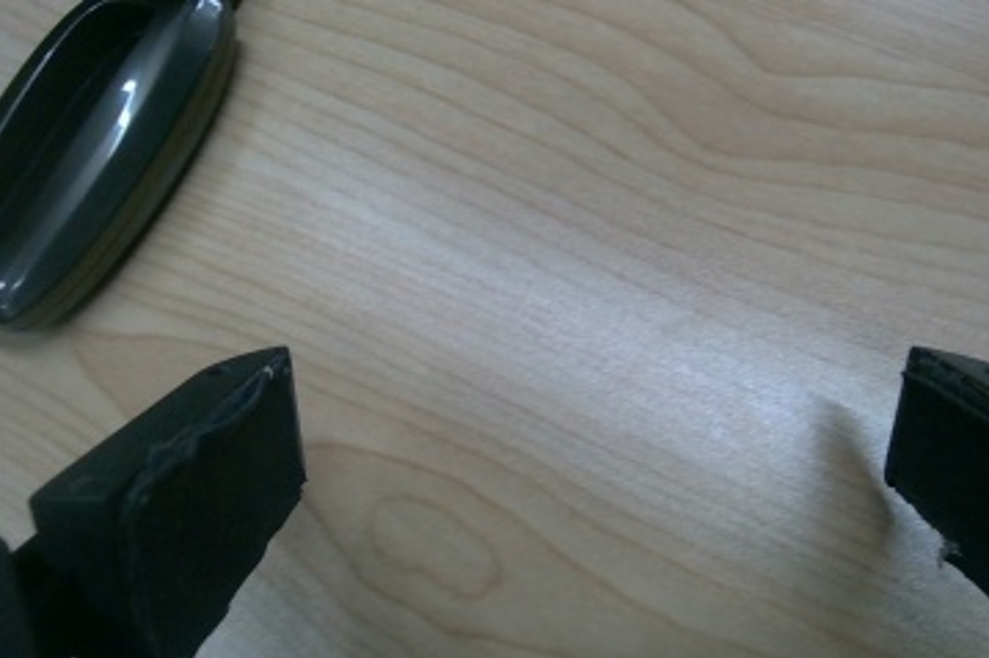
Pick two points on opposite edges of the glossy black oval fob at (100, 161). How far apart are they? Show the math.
Real size: about 3.8 cm
Edge pixels: (2, 96), (160, 201)
Apparent size = sqrt((160 - 2)^2 + (201 - 96)^2) = 190 px
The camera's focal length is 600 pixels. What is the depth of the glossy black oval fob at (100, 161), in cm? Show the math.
Distance from the camera = focal length * real size / apparent size = 600 * 3.8 / 190 = 12.0 cm
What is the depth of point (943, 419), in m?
0.074
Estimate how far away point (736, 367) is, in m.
0.110
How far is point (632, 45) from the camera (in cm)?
13.9
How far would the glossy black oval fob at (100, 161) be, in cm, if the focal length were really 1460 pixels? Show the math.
Distance from the camera = focal length * real size / apparent size = 1460 * 3.8 / 190 = 29.2 cm
